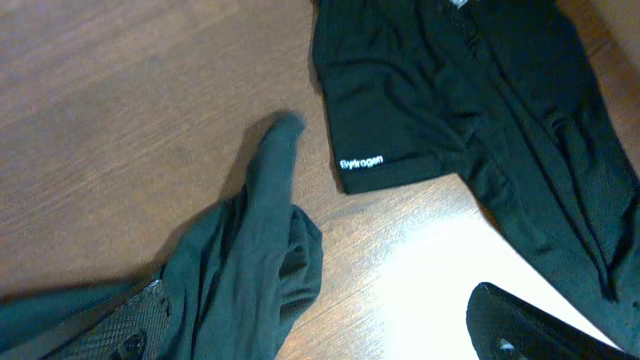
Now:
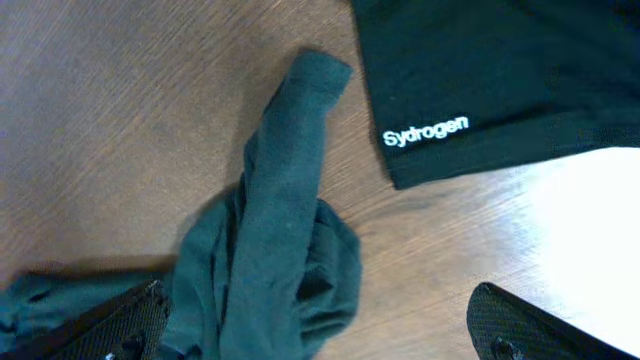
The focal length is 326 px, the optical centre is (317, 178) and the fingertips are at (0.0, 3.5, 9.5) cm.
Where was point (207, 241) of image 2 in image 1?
[202, 239]
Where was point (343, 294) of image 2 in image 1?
[312, 274]
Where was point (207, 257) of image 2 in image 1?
[199, 253]
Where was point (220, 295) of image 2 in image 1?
[209, 282]
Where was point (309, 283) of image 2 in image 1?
[288, 264]
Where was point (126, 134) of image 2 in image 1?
[145, 153]
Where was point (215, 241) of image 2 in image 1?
[210, 238]
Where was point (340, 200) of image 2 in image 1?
[309, 206]
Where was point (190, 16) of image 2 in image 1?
[222, 85]
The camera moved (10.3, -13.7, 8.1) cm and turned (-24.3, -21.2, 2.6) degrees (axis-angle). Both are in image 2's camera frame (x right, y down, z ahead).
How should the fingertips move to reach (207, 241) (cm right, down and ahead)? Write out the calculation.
In image 1: (202, 239)
Lens distortion: small
With the camera's turn undone = (202, 239) rotated by (24.3, 21.2, -2.6) degrees = (328, 100)
Disparity in y = 100 − 241 = -141 px
Pixels from centre = 100 − 178 = -78 px
Depth = (focal length × move down − pixels from centre × move ahead) ÷ disparity = (326 × (-13.7) − (-78) × 8.1) ÷ (-141) = (-4466.2 − (-631.8)) ÷ (-141) = -3834.4 ÷ (-141) = 27.2 cm
Right of the camera = (x − centre x) × depth ÷ focal length = (207 − 317) × 27.2 ÷ 326 = -9.2 cm
Down from the camera = (y − centre y) × depth ÷ focal length = (241 − 178) × 27.2 ÷ 326 = 5.3 cm
Offset = (right, down, depth) − fingertips = (-9.2, 5.3, 27.2) − (0.0, 3.5, 9.5) = (-9.2, 1.8, 17.7) cm
Between the fingers? no
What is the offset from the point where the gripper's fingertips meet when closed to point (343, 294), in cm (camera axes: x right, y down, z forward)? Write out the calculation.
In image 1: (312, 274)
Lens distortion: small
With the camera's turn undone = (312, 274) rotated by (24.3, 21.2, -2.6) degrees = (439, 130)
Disparity in y = 130 − 294 = -164 px
Pixels from centre = 130 − 178 = -48 px
Depth = (focal length × move down − pixels from centre × move ahead) ÷ disparity = (326 × (-13.7) − (-48) × 8.1) ÷ (-164) = (-4466.2 − (-388.8)) ÷ (-164) = -4077.4 ÷ (-164) = 24.9 cm
Right of the camera = (x − centre x) × depth ÷ focal length = (343 − 317) × 24.9 ÷ 326 = 2.0 cm
Down from the camera = (y − centre y) × depth ÷ focal length = (294 − 178) × 24.9 ÷ 326 = 8.9 cm
Offset = (right, down, depth) − fingertips = (2.0, 8.9, 24.9) − (0.0, 3.5, 9.5) = (2.0, 5.4, 15.4) cm
Between the fingers? no
